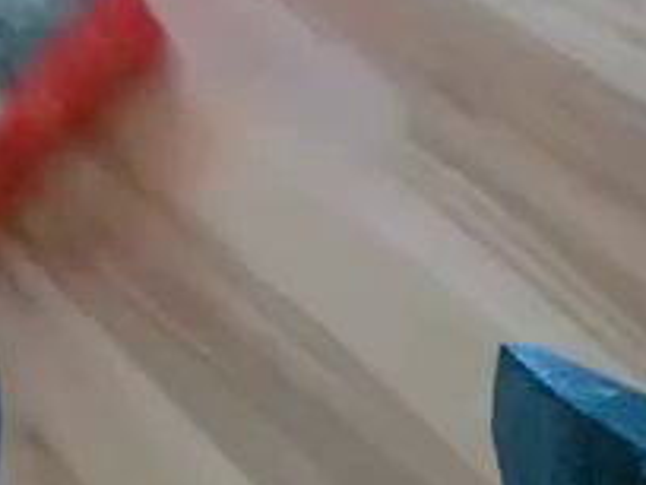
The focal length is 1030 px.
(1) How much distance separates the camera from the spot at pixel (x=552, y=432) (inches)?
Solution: Close to 3.8 in.
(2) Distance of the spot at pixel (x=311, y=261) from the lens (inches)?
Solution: Maybe 13.3 in.
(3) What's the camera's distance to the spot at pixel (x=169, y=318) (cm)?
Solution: About 35.5 cm.
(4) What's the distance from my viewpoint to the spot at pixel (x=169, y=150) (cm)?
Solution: The camera is 36.9 cm from the spot at pixel (x=169, y=150).
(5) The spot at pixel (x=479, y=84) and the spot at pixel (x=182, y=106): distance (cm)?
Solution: My estimate is 10.7 cm.
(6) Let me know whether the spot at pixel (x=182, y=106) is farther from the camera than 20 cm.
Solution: yes
